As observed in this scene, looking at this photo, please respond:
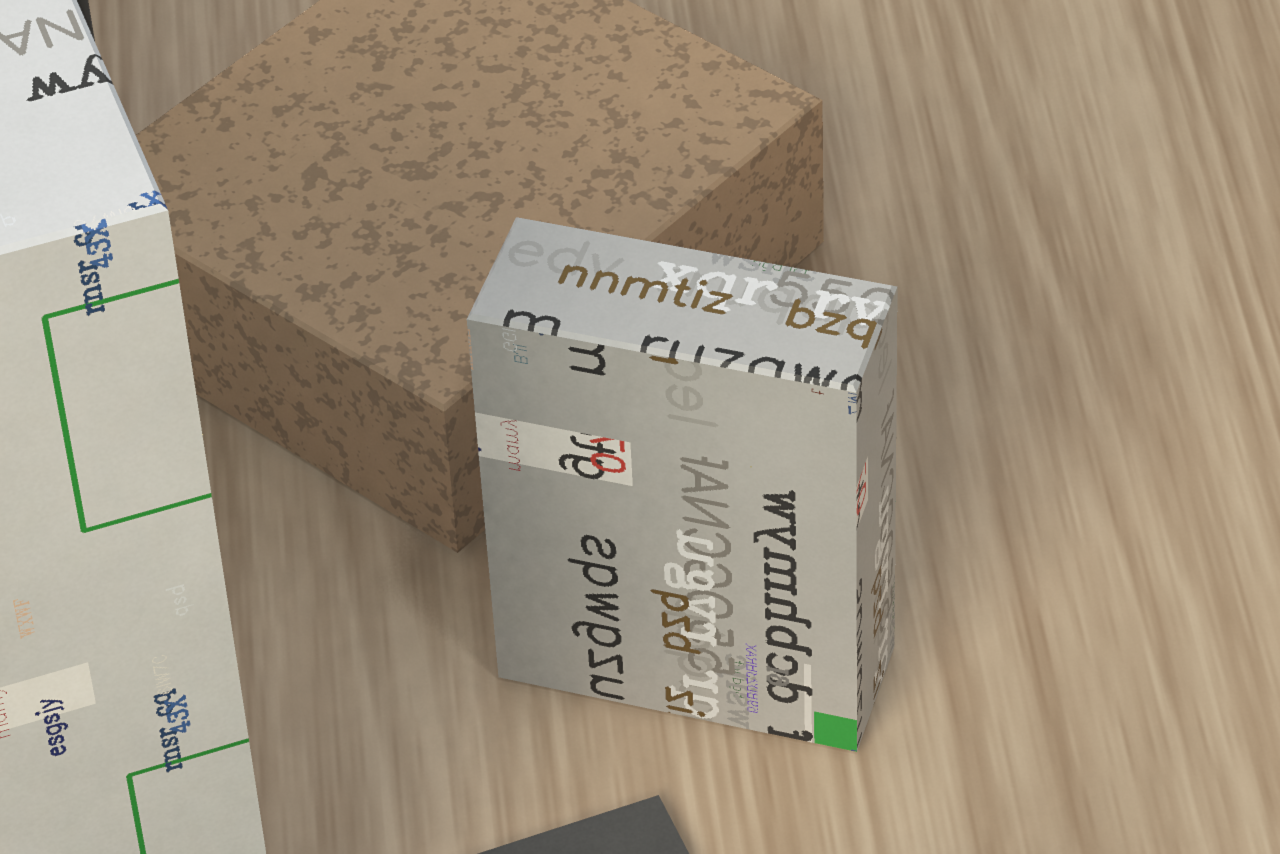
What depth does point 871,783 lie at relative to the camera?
0.775 m

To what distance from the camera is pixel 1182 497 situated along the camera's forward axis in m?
0.822

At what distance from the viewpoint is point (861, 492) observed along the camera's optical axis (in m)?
0.736

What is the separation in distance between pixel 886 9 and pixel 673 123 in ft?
0.331

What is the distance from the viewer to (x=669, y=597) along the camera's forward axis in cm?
76.5

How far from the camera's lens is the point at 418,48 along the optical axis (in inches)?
34.01

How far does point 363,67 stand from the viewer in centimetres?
86.0

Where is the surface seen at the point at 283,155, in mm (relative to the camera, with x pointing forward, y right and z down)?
(842, -70, -53)

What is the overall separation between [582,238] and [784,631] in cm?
8.0

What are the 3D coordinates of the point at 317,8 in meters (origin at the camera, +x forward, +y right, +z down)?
(0.874, -0.065, -0.085)

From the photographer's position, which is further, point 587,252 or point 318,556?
point 318,556

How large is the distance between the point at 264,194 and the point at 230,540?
0.068m

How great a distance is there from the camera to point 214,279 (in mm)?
820

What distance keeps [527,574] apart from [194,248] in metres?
0.103

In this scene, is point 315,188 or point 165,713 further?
point 315,188

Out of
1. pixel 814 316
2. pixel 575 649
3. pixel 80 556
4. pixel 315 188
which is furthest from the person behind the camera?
pixel 315 188

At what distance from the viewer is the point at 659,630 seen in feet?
2.532
